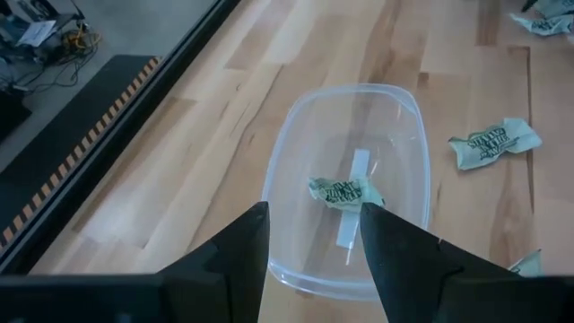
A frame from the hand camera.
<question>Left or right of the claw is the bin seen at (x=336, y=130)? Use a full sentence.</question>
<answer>Relative to the gripper, the bin seen at (x=336, y=130) is on the right.</answer>
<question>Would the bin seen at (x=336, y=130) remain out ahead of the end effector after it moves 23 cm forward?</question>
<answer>No</answer>
